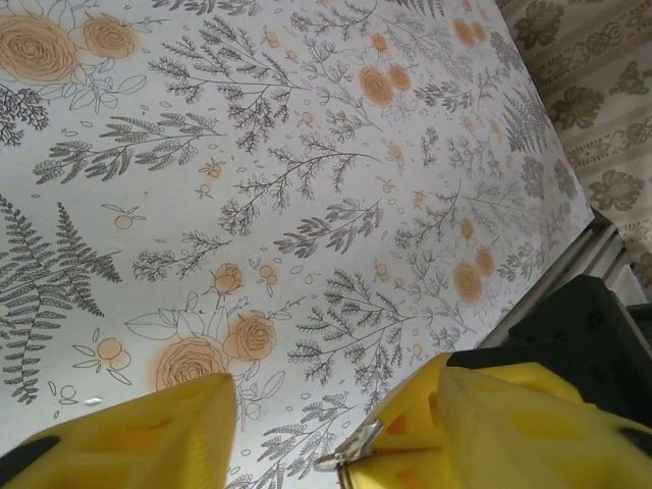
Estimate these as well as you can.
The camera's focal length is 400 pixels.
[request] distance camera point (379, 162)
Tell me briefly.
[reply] Maybe 344 mm.
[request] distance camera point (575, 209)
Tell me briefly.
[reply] Maybe 555 mm.
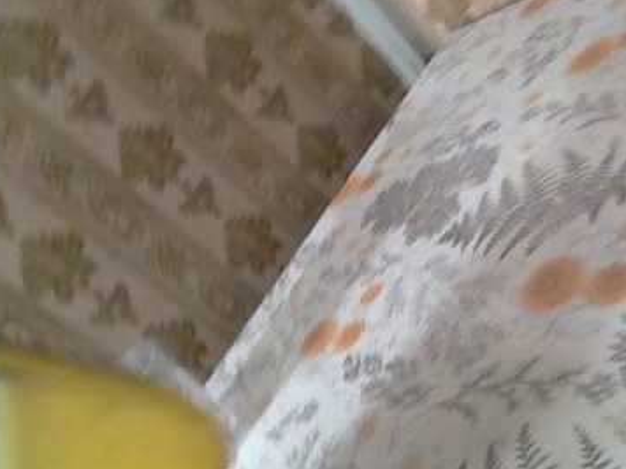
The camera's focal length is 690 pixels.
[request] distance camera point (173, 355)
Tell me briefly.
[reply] Maybe 711 mm.
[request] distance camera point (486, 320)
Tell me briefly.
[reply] Maybe 396 mm.
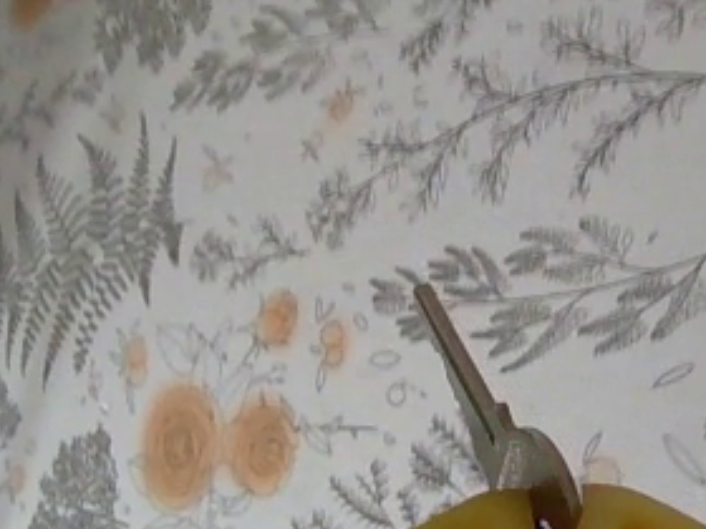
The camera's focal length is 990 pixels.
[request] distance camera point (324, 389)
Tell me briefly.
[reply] Maybe 300 mm.
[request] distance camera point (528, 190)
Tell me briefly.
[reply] Maybe 257 mm.
